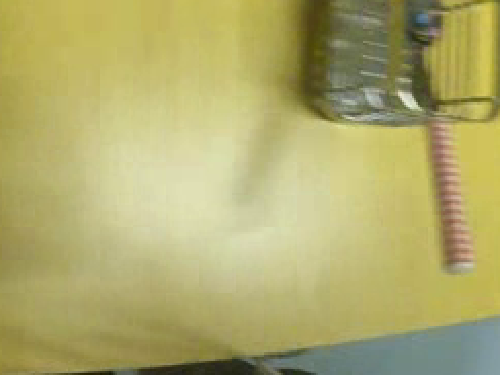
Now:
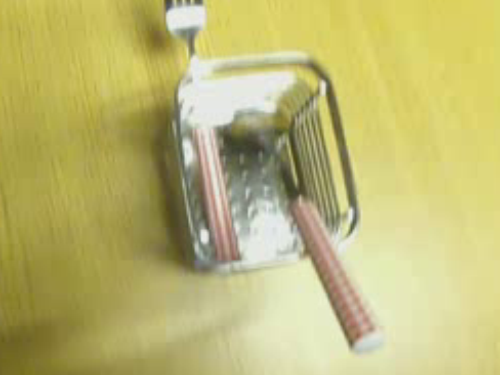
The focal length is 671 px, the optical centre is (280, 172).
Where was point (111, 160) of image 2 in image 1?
out of view
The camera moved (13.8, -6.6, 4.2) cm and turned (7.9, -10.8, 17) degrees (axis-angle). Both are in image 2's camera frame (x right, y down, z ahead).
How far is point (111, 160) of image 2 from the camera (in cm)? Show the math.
In image 1: out of view, so can't triangulate
Estimated depth ≈ 37.8 cm
